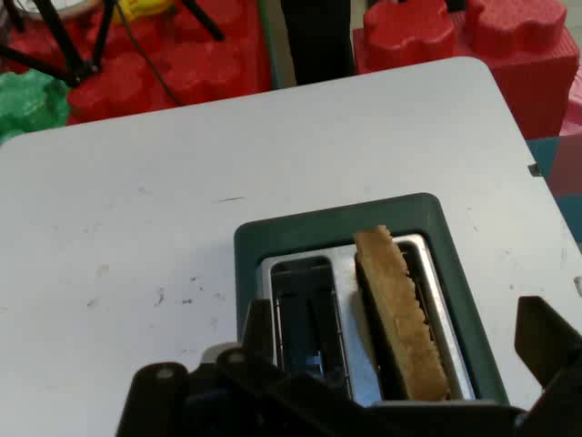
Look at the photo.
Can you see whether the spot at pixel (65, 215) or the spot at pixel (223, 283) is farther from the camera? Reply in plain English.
I think the spot at pixel (65, 215).

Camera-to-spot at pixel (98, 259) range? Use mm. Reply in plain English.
It's roughly 553 millimetres from the lens.

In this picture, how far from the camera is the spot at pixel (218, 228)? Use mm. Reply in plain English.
It's roughly 552 millimetres from the lens.

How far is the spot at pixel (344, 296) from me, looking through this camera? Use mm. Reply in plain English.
About 293 millimetres from the camera.

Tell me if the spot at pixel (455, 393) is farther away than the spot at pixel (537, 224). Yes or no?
No

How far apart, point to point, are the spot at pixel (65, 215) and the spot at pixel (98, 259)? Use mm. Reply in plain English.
~84 millimetres

